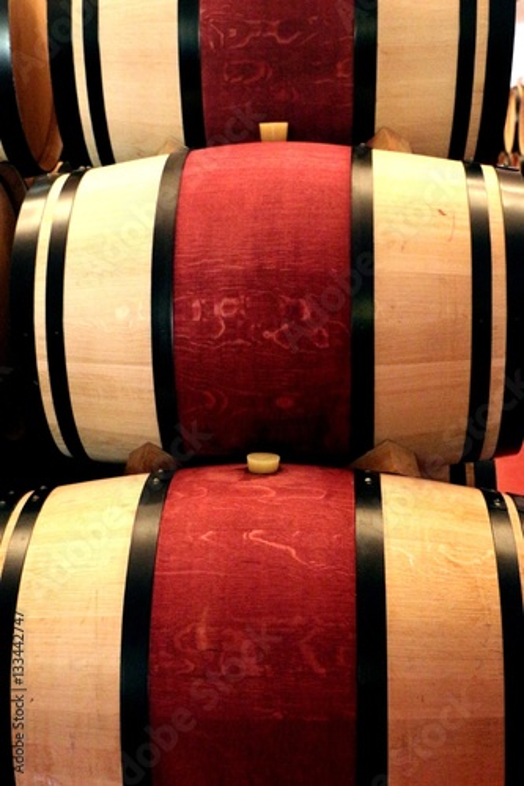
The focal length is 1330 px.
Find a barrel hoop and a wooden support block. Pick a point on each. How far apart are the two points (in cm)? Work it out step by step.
Barrel hoop: pixel (362, 301), depth: about 280.6 cm
Wooden support block: pixel (389, 459), depth: about 290.5 cm
Offset across the image: about 34.6 cm
Depth offset = 290.5 - 280.6 = 9.9 cm
Total distance = sqrt(offset across the image^2 + depth offset^2) = sqrt(34.6^2 + 9.9^2) = 36.0 cm
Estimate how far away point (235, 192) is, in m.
2.92
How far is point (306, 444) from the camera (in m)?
2.92
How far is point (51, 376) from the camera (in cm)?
298.3
